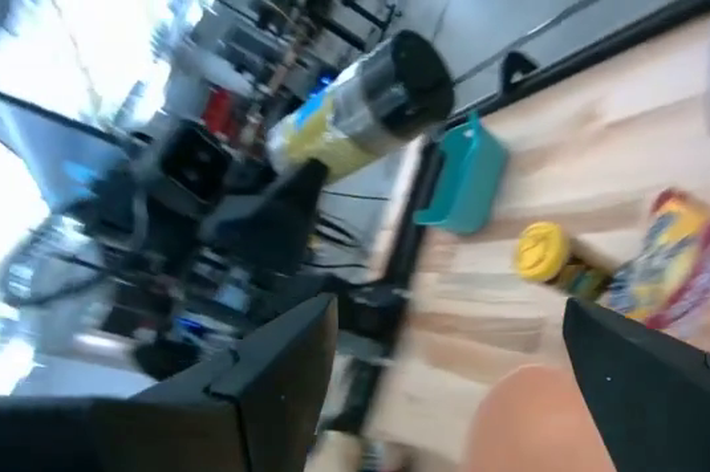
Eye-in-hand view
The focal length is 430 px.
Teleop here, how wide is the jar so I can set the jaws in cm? 4.1 cm
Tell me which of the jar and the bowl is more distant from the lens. The bowl
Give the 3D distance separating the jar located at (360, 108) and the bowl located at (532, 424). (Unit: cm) 29.9 cm
